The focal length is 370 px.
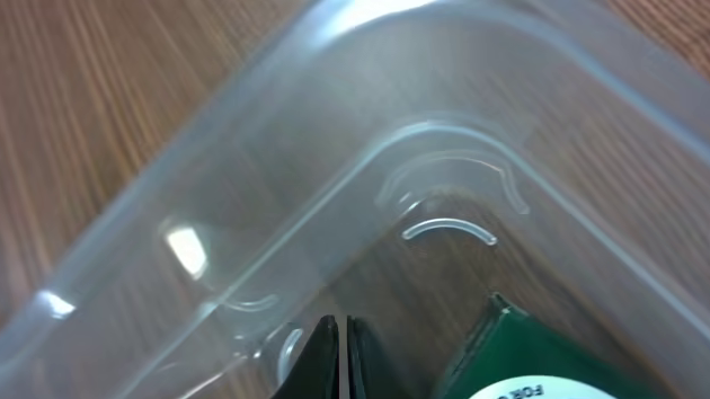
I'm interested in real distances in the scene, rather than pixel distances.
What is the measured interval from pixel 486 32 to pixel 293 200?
0.097m

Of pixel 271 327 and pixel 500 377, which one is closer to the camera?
pixel 500 377

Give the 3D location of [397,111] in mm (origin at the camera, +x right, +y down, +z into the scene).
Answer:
(16, -34, 141)

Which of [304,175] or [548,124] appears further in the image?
[304,175]

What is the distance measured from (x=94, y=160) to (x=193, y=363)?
11.2cm

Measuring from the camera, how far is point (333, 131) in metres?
0.148

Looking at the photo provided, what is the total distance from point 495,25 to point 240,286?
5.61 inches

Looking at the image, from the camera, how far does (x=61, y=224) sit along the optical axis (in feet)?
0.601

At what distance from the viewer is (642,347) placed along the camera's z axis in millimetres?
114

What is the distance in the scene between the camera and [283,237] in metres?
0.149

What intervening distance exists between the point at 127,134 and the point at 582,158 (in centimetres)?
19.5

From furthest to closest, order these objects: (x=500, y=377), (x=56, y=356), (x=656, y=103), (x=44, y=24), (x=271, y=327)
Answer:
(x=44, y=24) > (x=56, y=356) > (x=271, y=327) > (x=656, y=103) > (x=500, y=377)

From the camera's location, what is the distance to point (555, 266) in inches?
4.81

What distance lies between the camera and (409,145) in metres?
0.139

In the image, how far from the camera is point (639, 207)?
0.117 m

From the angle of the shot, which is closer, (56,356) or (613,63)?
(613,63)

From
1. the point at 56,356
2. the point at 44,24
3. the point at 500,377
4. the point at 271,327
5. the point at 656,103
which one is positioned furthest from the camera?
the point at 44,24

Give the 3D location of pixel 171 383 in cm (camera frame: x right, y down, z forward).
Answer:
(-8.0, 8.1, 15.8)

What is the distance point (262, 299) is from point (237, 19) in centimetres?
12.5

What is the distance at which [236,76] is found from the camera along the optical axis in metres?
0.162

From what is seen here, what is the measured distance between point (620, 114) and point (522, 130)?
3.0cm

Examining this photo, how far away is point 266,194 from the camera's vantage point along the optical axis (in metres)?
0.152

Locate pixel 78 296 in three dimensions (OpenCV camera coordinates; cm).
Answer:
(-13.6, 4.8, 17.7)
